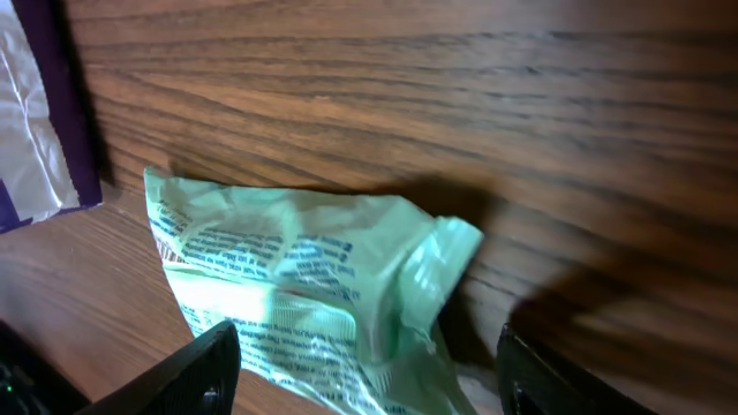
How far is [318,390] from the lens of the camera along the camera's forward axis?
4.03 inches

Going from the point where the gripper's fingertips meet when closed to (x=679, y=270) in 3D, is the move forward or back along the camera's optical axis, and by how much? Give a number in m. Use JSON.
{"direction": "back", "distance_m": 0.020}

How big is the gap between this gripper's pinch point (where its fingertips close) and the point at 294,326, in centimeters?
2.1

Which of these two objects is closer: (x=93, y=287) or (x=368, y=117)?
(x=368, y=117)

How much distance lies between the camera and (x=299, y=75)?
104 mm

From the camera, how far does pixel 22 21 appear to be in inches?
5.50

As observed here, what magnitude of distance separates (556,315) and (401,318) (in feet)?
0.125

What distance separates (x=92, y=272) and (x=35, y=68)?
155mm

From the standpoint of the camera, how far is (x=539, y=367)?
0.072 m

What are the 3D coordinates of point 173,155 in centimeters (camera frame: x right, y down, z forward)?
(-7.7, -2.0, 15.0)

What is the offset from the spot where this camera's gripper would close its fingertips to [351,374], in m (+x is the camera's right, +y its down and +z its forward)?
(-0.004, 0.008, 0.001)

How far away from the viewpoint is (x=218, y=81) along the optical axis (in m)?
0.121

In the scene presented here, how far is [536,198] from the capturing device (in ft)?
0.276

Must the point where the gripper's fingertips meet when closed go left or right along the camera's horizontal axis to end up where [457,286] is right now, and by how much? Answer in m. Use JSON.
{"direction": "right", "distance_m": 0.026}

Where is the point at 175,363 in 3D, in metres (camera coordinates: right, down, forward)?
(-0.036, 0.030, 0.070)

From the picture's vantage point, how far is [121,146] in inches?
6.60

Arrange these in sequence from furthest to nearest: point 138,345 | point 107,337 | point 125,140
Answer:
1. point 107,337
2. point 138,345
3. point 125,140

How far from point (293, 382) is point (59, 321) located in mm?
362

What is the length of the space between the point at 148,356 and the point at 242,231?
0.205 metres

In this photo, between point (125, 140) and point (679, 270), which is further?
point (125, 140)

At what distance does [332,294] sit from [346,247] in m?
0.013

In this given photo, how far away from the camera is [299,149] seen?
0.114 metres

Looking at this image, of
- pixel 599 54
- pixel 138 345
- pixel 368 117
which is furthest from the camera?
pixel 138 345

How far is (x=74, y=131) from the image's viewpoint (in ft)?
0.534

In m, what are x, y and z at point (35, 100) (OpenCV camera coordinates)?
(-0.130, -0.041, 0.146)

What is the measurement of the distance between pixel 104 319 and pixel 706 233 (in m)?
0.341

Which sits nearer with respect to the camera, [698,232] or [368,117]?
[698,232]
